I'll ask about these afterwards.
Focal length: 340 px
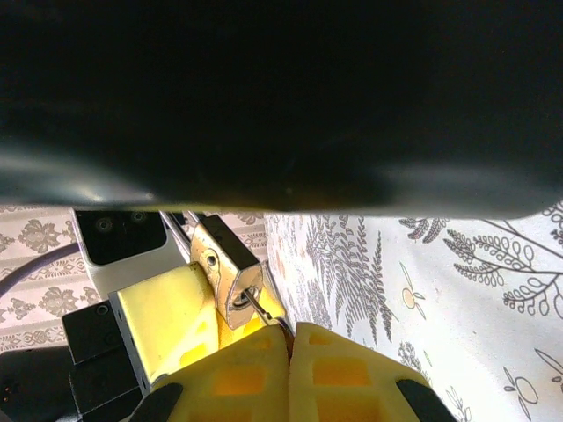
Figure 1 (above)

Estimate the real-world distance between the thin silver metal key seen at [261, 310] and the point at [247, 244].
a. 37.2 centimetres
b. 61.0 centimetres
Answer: b
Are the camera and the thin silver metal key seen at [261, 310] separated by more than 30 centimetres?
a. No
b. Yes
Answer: a
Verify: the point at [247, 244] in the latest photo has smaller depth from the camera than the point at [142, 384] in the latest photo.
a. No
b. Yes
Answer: a
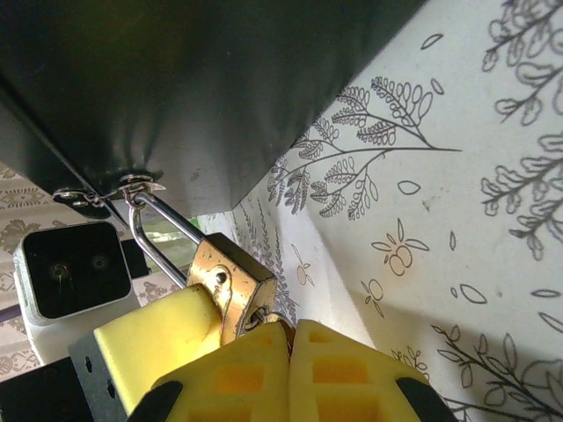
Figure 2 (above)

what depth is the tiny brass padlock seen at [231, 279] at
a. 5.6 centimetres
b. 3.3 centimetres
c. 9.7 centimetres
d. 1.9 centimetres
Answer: c
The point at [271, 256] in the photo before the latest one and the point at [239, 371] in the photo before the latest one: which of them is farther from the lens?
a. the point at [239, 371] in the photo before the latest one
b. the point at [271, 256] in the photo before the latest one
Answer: b
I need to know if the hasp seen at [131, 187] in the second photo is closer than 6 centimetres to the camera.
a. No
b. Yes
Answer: a
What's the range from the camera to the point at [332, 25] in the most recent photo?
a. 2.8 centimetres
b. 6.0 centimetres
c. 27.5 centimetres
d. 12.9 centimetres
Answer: b
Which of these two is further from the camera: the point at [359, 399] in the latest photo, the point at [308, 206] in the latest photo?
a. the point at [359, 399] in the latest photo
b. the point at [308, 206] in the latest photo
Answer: b
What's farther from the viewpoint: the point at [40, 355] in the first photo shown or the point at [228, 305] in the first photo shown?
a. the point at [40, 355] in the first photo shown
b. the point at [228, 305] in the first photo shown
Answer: a
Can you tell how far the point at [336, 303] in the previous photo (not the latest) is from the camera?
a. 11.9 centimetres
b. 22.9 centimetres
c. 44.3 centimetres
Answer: b
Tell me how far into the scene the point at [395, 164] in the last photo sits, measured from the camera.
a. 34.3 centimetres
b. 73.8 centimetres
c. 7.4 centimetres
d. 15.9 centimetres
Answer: c
